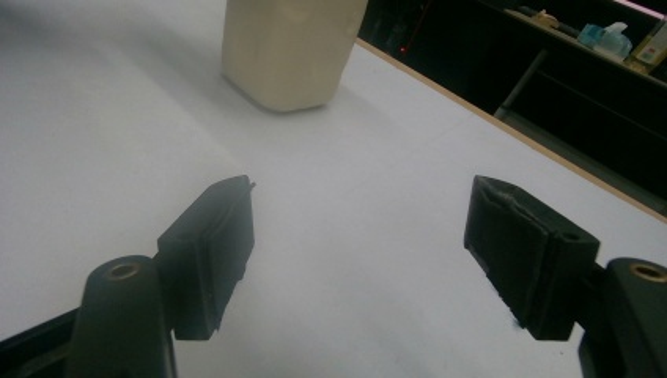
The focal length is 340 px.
[request] Range to the cup at <291, 51>? No need to be exact. Spell it out.
[reply] Twenty-three centimetres
[request] Along the camera's depth axis, how much farther is the spot at <71, 128> than the spot at <589, 355>? No need to be exact. Spell it out.
[reply] Twelve centimetres
[request] Report the depth value at the spot at <403, 345>. No need to be exact. Spell it out.
[reply] Fifteen centimetres
[request] Tell me if the spot at <140, 126> is beyond 10 centimetres from the camera. (Y/N)
[reply] Y
